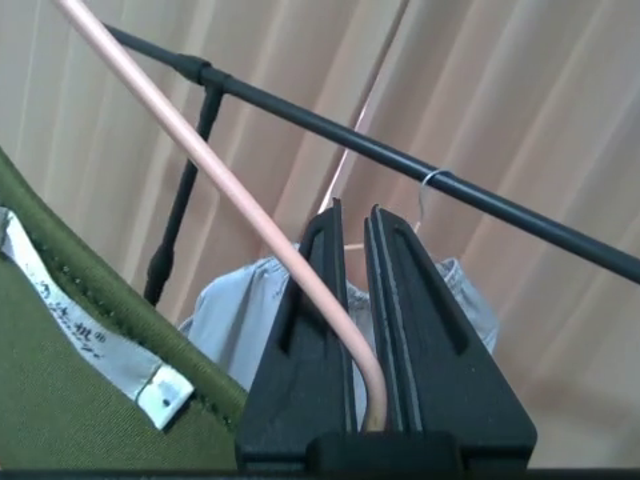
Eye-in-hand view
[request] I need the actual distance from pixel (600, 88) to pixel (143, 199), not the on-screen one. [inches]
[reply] About 34.8in
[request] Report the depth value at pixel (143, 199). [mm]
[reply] About 965mm
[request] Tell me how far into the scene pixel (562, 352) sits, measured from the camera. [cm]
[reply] About 75.0cm
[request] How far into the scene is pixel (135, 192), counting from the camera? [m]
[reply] About 0.967m
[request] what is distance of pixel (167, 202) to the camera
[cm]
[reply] About 95.0cm
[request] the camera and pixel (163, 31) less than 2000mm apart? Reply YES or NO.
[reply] YES
